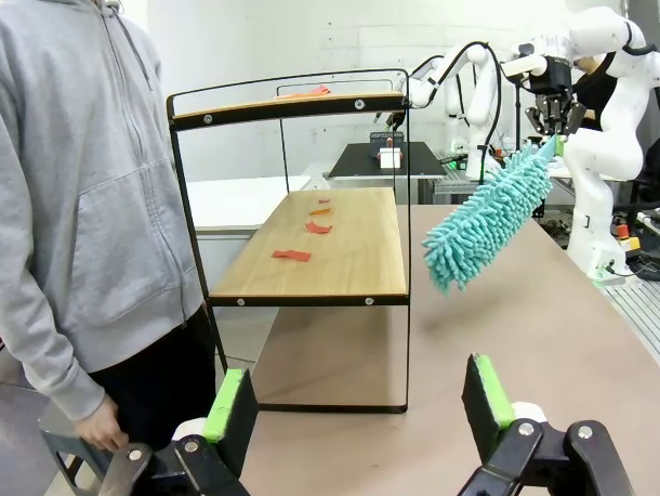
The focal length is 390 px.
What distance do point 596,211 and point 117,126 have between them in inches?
41.89

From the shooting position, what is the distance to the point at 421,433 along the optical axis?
0.391m

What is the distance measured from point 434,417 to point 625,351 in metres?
0.329

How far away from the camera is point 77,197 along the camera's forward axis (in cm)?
41.3

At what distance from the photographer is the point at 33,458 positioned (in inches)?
46.03

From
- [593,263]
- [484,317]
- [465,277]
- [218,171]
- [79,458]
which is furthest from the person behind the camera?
[218,171]

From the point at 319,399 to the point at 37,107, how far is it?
48.6 centimetres

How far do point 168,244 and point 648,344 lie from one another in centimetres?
96.9

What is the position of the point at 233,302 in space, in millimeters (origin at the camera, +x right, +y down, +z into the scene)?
(-97, 55, 383)

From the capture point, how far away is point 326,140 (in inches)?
139.98

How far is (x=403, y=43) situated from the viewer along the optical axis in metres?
3.183

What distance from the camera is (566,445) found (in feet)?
0.265

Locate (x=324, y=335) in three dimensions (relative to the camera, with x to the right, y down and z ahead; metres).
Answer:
(-0.009, 0.131, 0.579)

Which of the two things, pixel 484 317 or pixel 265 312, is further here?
pixel 265 312

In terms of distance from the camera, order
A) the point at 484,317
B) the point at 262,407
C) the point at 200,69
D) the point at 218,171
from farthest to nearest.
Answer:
the point at 218,171
the point at 200,69
the point at 484,317
the point at 262,407

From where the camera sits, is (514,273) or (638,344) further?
(514,273)

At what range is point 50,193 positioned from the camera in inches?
15.01

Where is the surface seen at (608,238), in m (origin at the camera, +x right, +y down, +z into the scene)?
(0.758, -0.028, 0.878)

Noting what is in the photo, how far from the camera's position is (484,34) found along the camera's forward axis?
3.054 meters

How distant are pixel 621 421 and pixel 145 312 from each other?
65.5cm

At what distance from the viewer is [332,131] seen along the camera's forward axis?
3530 mm

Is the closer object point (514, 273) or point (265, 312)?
point (514, 273)

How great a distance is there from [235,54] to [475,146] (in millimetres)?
2049
